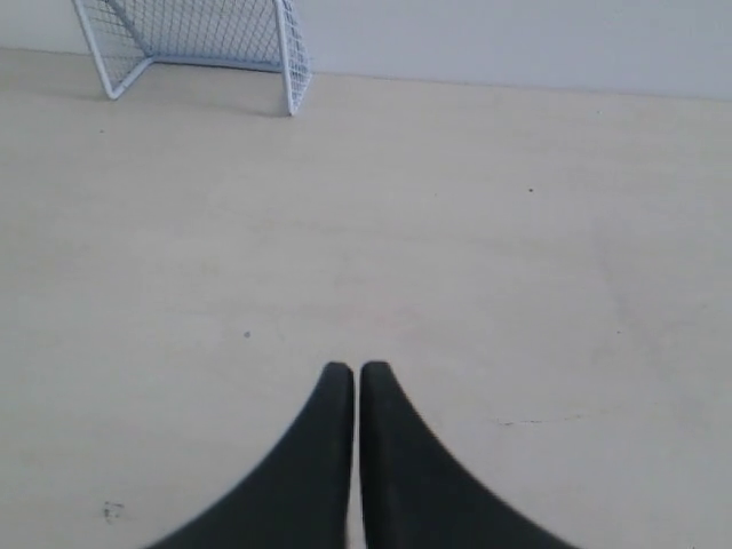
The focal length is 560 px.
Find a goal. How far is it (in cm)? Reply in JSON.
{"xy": [253, 34], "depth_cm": 60.1}
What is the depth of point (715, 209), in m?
0.465
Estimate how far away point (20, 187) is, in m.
0.499
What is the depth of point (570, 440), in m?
0.330
